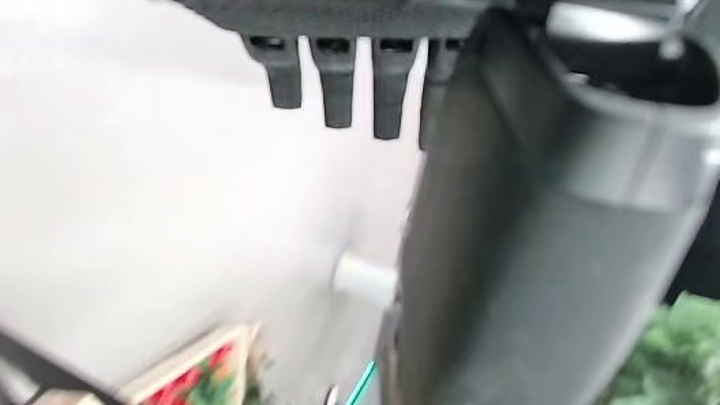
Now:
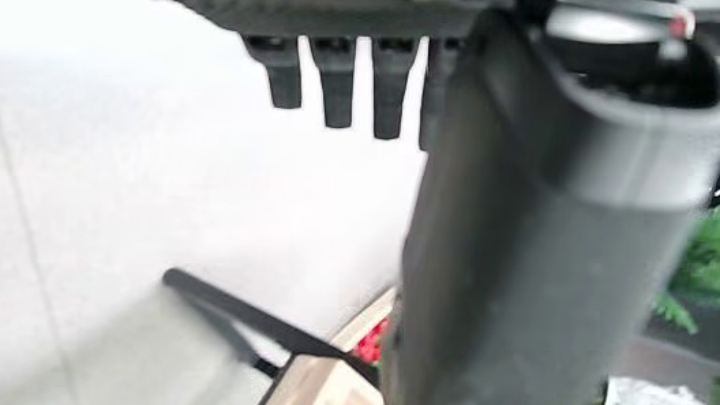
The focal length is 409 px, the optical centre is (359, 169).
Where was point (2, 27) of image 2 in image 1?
out of view
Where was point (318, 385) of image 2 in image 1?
out of view
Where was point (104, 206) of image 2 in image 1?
out of view
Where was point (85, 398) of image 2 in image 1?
out of view
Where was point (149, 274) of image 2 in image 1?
out of view
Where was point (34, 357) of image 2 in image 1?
out of view
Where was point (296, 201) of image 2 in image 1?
[112, 223]
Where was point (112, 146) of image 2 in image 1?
out of view
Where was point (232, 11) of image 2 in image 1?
on the gripper
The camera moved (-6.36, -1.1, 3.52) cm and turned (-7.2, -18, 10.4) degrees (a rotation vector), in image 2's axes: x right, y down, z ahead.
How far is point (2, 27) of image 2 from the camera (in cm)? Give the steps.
Same point in image 1: out of view, so can't triangulate
Estimated depth ≈ 48.1 cm
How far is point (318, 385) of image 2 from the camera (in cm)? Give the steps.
Same point in image 1: out of view, so can't triangulate
Estimated depth ≈ 42.7 cm
